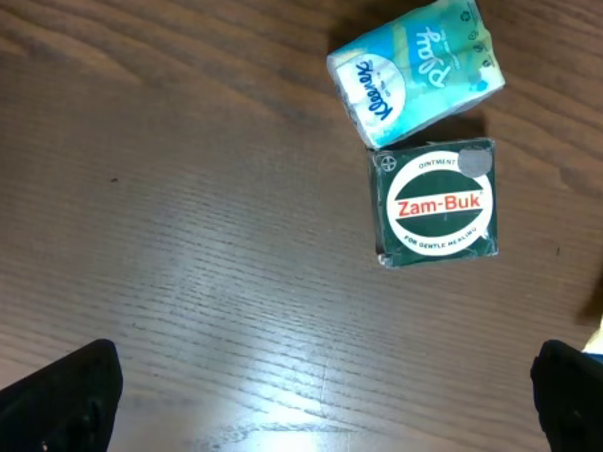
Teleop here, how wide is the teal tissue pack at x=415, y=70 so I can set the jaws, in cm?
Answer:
Roughly 5.1 centimeters
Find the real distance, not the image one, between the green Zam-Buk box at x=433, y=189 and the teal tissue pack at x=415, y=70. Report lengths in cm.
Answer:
Roughly 6.0 centimeters
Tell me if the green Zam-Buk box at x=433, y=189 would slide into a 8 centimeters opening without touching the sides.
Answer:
Yep
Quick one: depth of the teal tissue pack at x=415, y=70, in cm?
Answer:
Roughly 20.2 centimeters
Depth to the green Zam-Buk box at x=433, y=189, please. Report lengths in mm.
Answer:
Roughly 223 millimeters
